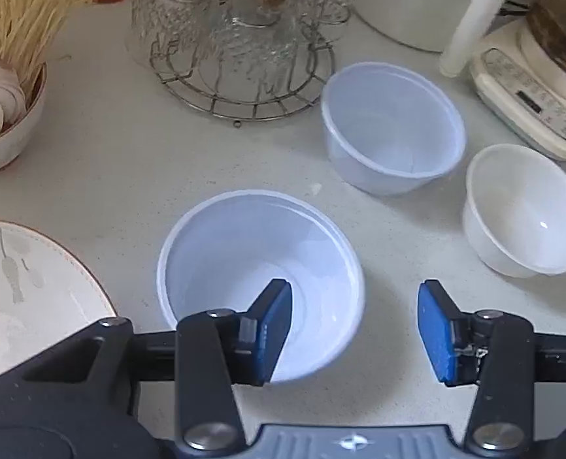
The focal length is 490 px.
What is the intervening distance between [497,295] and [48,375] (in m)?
0.345

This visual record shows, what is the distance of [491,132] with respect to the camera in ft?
1.462

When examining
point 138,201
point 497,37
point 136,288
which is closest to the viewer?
point 136,288

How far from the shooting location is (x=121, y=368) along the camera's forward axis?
0.087 metres

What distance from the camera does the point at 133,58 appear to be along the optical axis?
0.407 meters

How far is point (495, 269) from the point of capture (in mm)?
356

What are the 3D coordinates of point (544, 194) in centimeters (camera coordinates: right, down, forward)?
(22.5, -2.7, 38.3)

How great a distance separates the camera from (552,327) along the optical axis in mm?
350

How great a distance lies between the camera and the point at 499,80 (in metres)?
0.434

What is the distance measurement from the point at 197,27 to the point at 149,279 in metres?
0.177

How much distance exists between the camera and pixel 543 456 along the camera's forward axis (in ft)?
0.180

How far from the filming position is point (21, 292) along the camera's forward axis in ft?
0.862

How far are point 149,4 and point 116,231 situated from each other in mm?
162

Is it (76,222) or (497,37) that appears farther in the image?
(497,37)

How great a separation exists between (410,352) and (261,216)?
0.137 m

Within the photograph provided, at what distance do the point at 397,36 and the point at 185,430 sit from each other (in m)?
0.488

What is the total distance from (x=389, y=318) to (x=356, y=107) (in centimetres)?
17.7

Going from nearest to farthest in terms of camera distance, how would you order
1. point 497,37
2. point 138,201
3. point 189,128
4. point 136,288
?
point 136,288
point 138,201
point 189,128
point 497,37

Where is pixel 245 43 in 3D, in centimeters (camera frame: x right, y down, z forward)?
(-2.8, -12.7, 32.3)

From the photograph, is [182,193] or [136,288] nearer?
[136,288]

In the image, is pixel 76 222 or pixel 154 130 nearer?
pixel 76 222

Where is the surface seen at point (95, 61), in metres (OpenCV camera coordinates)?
(-0.171, -0.143, 0.398)

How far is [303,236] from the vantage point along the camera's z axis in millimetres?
321
